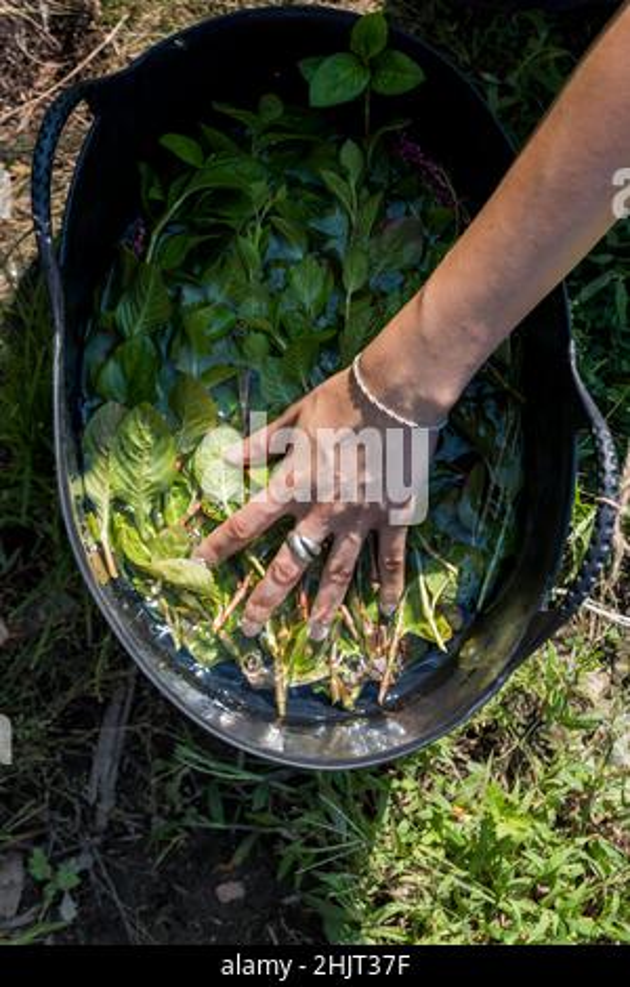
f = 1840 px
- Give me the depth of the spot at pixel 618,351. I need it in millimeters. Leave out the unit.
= 1343
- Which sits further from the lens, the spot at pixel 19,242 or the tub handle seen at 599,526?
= spot at pixel 19,242
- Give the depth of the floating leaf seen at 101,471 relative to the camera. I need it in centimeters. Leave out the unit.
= 122.3
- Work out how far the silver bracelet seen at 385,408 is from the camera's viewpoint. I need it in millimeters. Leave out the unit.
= 1132
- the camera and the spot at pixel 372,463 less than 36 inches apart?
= no
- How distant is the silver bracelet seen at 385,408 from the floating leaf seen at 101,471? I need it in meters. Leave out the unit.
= 0.209
